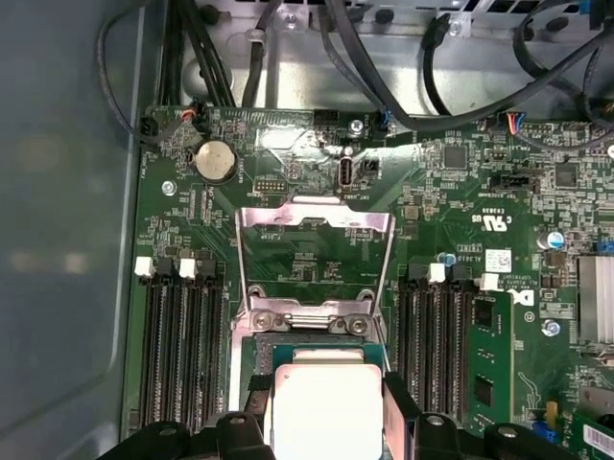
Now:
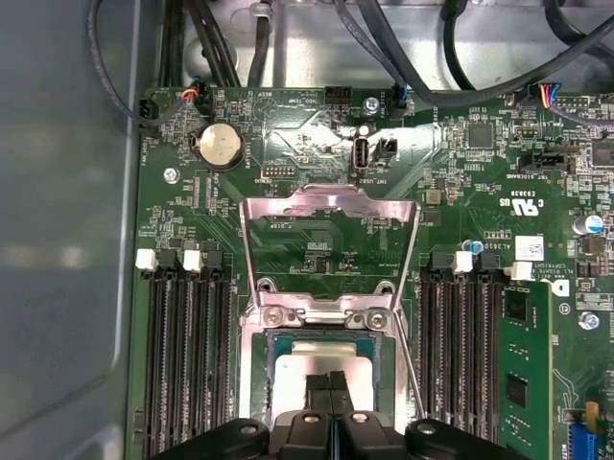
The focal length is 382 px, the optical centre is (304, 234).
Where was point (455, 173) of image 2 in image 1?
[431, 191]
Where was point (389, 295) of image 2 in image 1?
[369, 302]
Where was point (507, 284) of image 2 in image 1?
[477, 293]
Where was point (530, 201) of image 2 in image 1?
[499, 218]
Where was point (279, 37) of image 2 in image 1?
[272, 60]
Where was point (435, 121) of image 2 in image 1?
[414, 142]
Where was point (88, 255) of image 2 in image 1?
[90, 261]
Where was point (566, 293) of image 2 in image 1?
[531, 303]
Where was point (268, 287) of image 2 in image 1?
[257, 293]
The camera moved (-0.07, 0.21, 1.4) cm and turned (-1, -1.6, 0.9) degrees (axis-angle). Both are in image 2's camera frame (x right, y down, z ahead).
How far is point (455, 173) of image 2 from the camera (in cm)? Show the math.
Match in image 1: (431, 191)
Lens distortion: small
Corrected for the turn = (431, 191) rotated by (1, 1.6, -0.9) degrees = (442, 182)
Parallax in x = 442 - 455 = -13 px
Pixels from centre = 442 - 304 = 138 px
Depth = (focal length * move right - pixels from centre * move ahead) / parallax = (382 * (-0.07) - 138 * 1.4) / (-13) = (-26.74 - 193.2) / (-13) = -219.94 / (-13) = 16.9 cm
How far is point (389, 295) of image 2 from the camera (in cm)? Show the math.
Match in image 1: (369, 302)
Lens distortion: small
Corrected for the turn = (369, 302) rotated by (1, 1.6, -0.9) degrees = (381, 294)
Parallax in x = 381 - 389 = -8 px, too small to triangulate
Depth by eye ~ 17.3 cm
